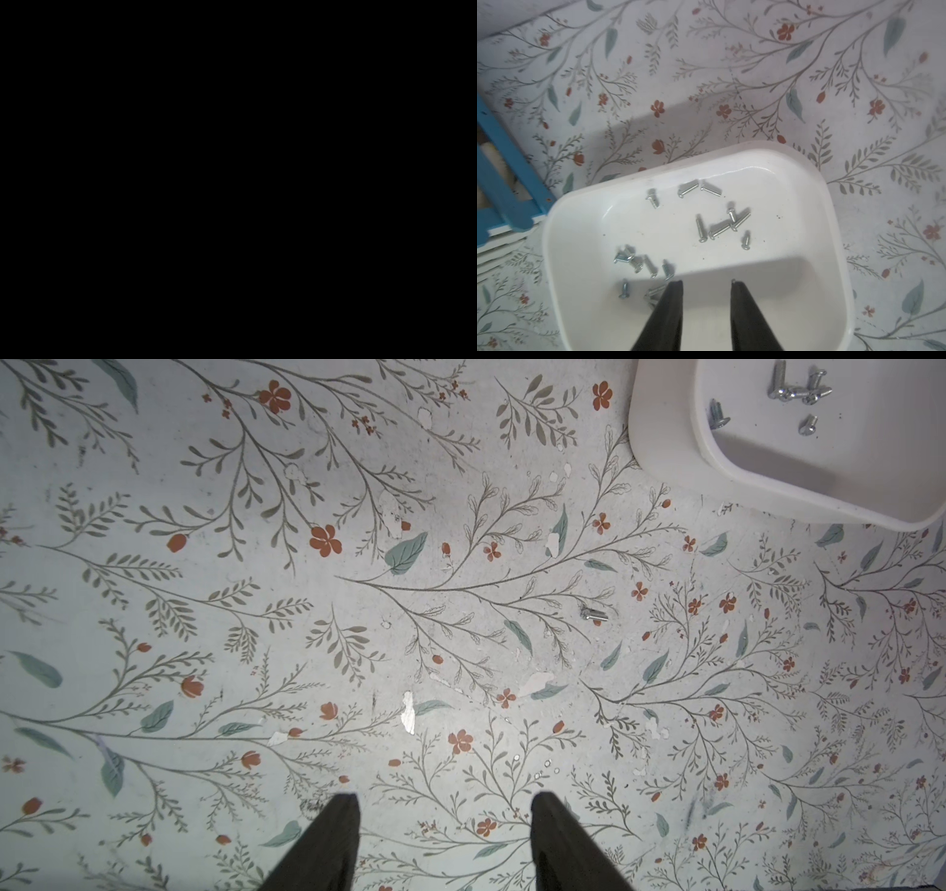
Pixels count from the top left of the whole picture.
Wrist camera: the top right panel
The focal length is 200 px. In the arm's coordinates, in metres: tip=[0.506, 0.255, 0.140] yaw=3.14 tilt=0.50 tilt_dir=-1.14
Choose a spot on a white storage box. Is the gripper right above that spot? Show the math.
White storage box: at (837, 251)
Going straight down, the gripper lands at: (732, 230)
Error right in the image ≈ 0.076 m
Error up in the image ≈ 0.004 m
Image right, in the arm's axes = (cos(yaw), sin(yaw)) = (cos(3.14), sin(3.14)) = (-1.000, 0.002)
Image up, in the arm's axes = (-sin(yaw), cos(yaw)) = (-0.002, -1.000)
Move = error right × image right + error up × image up = 0.076 × (-1.000, 0.002) + 0.004 × (-0.002, -1.000) = (-0.076, -0.004) m
Target = tip + move = (0.506, 0.255) + (-0.076, -0.004) = (0.430, 0.251) m
Length of the move = √((-0.076)² + (-0.004)²) = 0.076 m
Lined up (within 0.02 m)? 0.076 ≥ 0.02, so no
